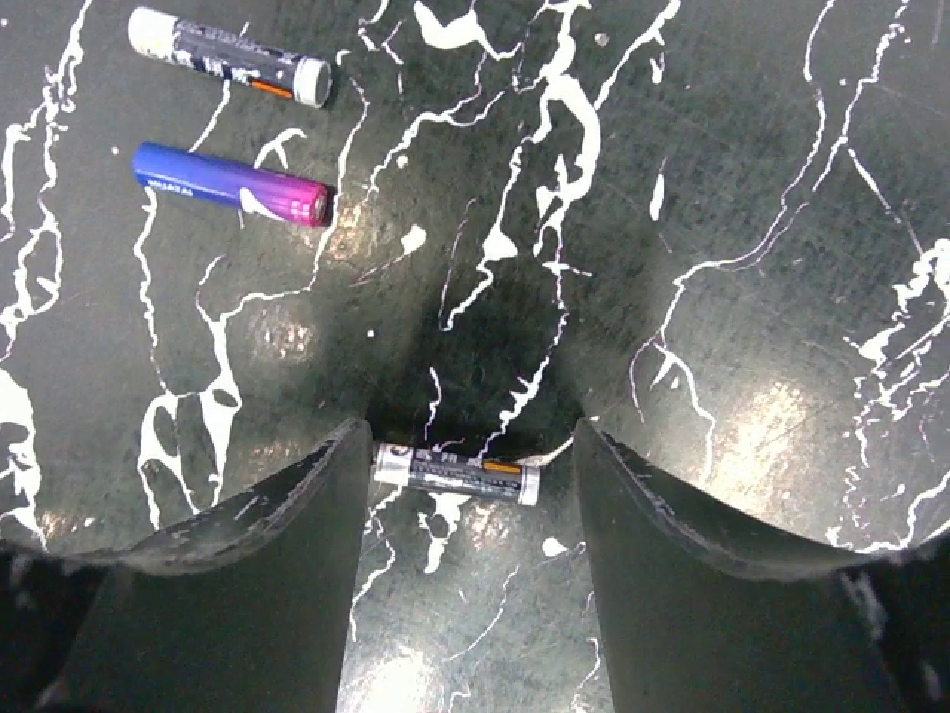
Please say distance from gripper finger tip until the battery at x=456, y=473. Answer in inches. About 0.4 inches
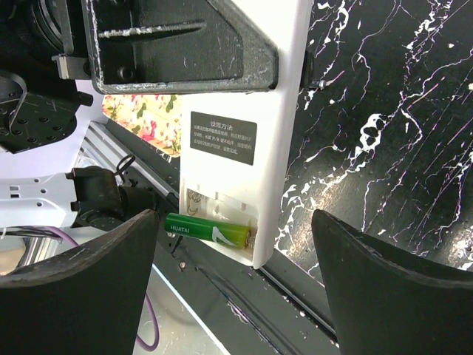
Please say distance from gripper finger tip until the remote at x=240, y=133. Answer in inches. About 2.0 inches
